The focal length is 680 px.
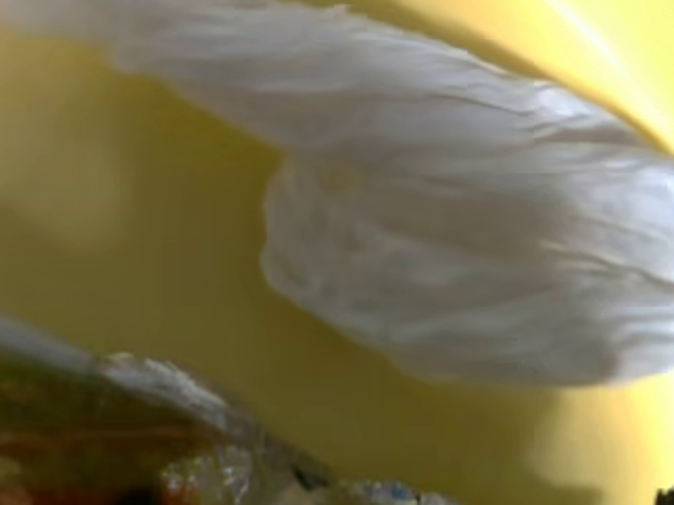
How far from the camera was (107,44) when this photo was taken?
101 millimetres

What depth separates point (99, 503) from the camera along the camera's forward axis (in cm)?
8.4

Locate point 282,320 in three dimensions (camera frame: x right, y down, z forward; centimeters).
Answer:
(-0.9, 1.1, 11.3)

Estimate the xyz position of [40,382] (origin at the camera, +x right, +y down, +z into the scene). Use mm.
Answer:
(-36, 16, 87)

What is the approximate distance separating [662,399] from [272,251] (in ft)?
0.247

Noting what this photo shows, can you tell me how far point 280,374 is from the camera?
11.2 centimetres

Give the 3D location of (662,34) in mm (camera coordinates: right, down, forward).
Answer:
(57, -38, 115)

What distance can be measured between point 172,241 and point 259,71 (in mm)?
31

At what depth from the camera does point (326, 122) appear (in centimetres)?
9.7

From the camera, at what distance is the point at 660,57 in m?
0.117

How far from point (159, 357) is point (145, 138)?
35 millimetres

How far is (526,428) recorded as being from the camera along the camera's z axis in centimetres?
11.6

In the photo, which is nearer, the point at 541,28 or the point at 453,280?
the point at 453,280

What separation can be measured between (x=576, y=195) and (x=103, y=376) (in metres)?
0.068

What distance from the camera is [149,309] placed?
10.9cm

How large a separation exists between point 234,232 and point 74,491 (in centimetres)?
4.6

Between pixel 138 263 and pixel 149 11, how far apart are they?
3.7cm

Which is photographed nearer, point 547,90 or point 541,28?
point 547,90

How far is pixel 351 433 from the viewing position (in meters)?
0.112

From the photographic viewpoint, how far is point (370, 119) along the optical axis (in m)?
0.096
